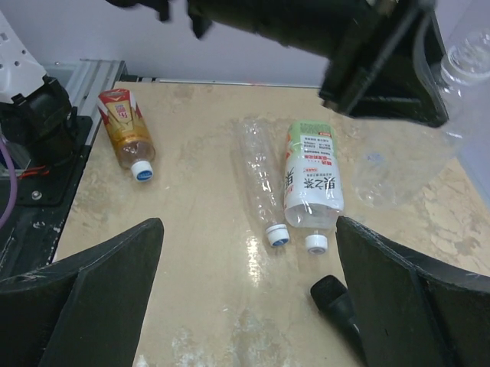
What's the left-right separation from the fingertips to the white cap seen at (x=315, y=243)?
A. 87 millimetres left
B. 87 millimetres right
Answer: B.
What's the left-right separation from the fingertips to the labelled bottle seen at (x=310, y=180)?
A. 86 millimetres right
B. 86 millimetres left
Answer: A.
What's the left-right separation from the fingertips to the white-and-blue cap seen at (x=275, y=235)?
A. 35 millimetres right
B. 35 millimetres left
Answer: A.
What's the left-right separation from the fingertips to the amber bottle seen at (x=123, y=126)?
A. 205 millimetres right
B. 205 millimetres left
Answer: B.
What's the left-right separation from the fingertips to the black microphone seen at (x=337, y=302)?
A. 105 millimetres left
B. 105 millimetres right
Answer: B.
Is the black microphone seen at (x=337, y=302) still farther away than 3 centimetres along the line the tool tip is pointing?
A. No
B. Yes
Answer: B.
